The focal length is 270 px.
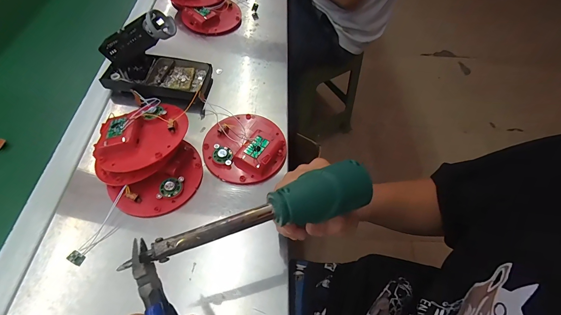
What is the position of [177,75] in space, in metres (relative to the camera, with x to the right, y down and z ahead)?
(-0.176, -0.140, 0.466)

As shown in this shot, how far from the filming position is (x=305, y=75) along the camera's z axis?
1.03 meters

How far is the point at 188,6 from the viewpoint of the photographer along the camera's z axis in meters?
0.56

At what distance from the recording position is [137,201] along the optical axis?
351 millimetres

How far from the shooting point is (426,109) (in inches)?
65.63

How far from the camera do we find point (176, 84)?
0.46 meters

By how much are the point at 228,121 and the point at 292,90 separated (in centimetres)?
72.2

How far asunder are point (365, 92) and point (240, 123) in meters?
1.26

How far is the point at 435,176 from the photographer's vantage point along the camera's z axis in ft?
1.45

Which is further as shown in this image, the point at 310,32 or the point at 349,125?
the point at 349,125

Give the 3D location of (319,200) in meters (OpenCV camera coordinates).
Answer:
(0.030, 0.032, 0.207)

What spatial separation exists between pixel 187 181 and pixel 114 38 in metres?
0.25

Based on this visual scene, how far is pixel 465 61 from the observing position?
1761mm

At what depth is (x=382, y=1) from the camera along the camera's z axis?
0.77 metres

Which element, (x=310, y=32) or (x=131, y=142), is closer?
(x=131, y=142)

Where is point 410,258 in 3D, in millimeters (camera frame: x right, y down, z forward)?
(230, 179, 483)

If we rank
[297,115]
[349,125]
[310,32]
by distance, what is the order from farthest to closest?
[349,125] → [297,115] → [310,32]

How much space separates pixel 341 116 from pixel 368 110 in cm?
35.7

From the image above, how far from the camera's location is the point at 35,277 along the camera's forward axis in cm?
30.6

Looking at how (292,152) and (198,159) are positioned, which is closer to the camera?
(198,159)

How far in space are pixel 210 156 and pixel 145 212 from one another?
0.11m

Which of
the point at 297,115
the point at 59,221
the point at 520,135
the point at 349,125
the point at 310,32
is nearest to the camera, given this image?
the point at 59,221

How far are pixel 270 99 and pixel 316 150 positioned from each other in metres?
0.44
